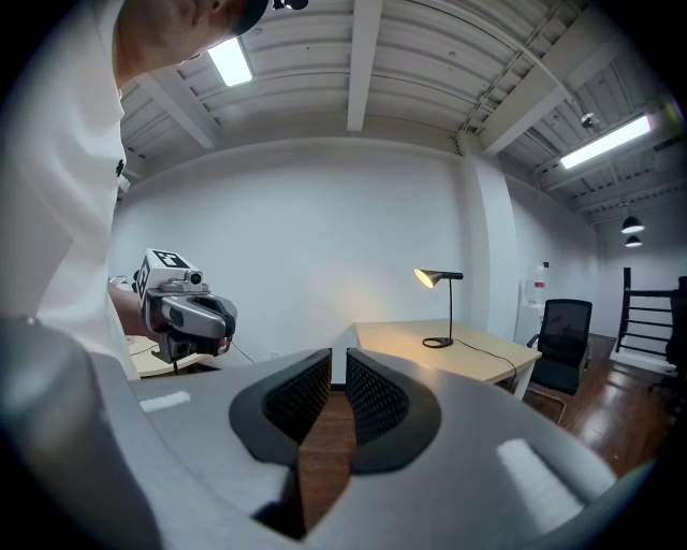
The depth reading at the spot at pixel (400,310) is 1.4 meters.
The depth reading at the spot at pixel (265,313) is 1.4 meters.
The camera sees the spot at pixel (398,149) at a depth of 1.4 meters.
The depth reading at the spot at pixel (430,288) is 1.4 meters.
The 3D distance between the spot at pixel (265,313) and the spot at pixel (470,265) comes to 2.1 meters.
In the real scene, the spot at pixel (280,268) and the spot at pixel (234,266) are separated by 0.5 meters, point to point.
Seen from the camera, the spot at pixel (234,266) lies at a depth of 1.4 meters.
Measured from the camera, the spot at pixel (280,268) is 1.4 meters away.
